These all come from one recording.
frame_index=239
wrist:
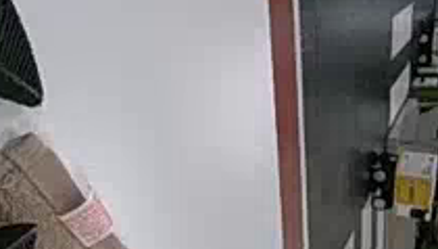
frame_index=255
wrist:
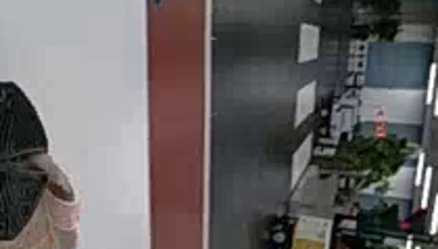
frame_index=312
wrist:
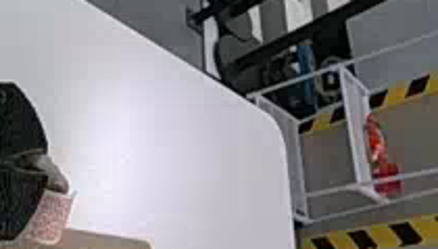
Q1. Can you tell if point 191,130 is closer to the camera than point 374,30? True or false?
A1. True

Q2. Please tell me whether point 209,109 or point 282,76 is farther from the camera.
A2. Point 282,76

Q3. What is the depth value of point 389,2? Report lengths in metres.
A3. About 2.37 m

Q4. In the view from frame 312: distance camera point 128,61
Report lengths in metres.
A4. About 0.43 m

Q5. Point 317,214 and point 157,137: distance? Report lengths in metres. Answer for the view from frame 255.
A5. About 4.51 m

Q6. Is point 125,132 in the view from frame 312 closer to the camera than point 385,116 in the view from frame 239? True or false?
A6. True

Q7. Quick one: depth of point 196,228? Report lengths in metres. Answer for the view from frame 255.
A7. About 3.13 m

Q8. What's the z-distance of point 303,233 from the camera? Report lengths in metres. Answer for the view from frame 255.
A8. About 5.55 m

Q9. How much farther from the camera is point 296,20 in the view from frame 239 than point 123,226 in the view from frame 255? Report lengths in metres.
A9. 2.51 m

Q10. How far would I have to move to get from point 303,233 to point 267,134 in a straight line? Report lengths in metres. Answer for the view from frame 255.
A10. About 1.40 m

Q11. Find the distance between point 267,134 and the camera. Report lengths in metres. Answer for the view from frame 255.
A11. About 5.10 m

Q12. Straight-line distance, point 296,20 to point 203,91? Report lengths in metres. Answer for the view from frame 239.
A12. About 2.76 m

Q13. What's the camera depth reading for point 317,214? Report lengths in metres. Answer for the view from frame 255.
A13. About 6.40 m

